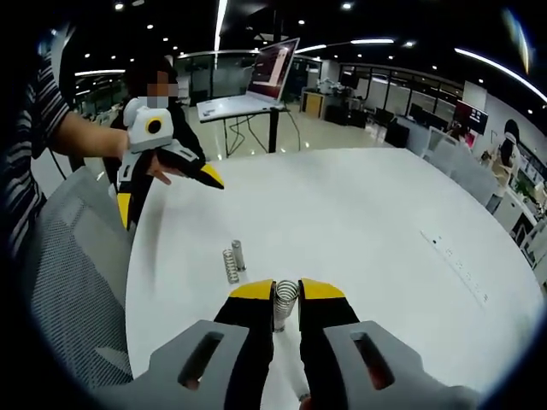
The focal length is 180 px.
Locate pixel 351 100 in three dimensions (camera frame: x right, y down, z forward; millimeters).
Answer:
(2053, -2942, 4348)

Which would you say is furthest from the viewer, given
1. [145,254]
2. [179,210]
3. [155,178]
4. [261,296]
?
[155,178]

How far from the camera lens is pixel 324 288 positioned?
9.3cm

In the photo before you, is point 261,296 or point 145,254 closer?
point 261,296

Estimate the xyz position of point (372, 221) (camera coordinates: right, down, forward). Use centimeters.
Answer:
(19.2, 4.1, 34.4)

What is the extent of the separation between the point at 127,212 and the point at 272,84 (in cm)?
57.0

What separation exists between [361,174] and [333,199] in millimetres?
186

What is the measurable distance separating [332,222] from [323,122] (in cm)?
487.8

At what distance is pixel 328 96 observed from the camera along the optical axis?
167.88 inches

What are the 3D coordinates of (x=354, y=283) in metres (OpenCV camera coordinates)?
(0.109, 0.119, 0.232)

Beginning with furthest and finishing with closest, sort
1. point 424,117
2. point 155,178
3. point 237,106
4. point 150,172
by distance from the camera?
1. point 424,117
2. point 237,106
3. point 155,178
4. point 150,172

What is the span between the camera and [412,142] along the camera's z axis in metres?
3.440

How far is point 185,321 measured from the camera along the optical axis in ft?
0.553

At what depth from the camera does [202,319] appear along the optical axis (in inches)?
6.94

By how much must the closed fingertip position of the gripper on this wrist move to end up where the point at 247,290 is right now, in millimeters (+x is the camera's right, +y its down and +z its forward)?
(-22, -13, -36)

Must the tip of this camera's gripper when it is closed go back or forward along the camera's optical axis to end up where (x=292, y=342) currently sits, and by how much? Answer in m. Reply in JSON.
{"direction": "forward", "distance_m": 0.038}

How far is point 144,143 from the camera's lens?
8.03 inches

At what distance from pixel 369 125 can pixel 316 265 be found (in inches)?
219.52

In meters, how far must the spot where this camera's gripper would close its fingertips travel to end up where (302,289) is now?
0.032

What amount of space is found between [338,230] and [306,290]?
247 millimetres

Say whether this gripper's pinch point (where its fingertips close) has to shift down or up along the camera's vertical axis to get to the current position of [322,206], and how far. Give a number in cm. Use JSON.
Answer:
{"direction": "up", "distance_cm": 5.3}

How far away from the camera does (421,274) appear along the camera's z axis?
0.233 metres

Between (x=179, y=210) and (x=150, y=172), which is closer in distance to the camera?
(x=150, y=172)

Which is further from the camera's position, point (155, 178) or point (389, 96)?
point (389, 96)

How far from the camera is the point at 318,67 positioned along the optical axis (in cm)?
442.6

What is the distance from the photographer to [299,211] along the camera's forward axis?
0.359m

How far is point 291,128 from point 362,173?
11.787ft
